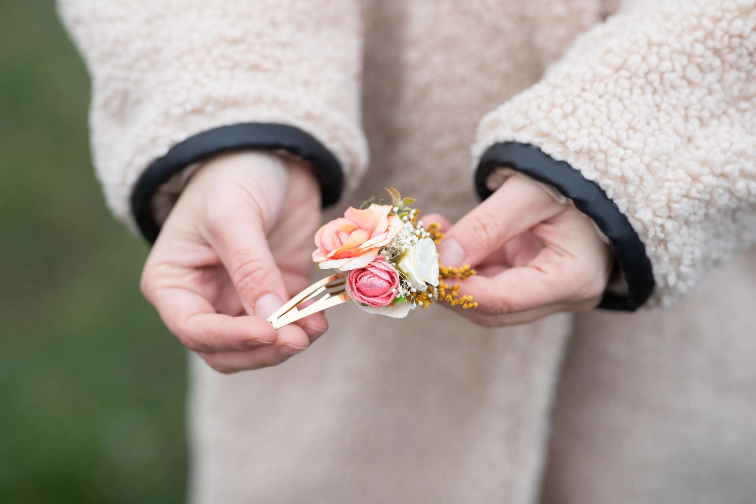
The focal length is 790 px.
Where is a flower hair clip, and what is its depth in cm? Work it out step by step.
Pixel: (378, 264)
Edge pixels: (268, 319), (469, 266)
Size in the image = √((469 - 268)² + (319 - 266)²) = 208 px
True size ≈ 8.9 cm
Distance from the camera = focal length · true size / size in the image = 790 · 8.9 / 208 = 33.8 cm
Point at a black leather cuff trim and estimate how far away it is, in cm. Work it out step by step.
Pixel: (233, 143)
Edge pixels: (137, 181), (323, 145)
Size in the image = √((323 - 137)² + (181 - 145)²) = 189 px
True size ≈ 9.2 cm
Distance from the camera = focal length · true size / size in the image = 790 · 9.2 / 189 = 38.5 cm
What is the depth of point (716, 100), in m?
0.351
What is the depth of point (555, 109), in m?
0.350
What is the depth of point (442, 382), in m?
0.488
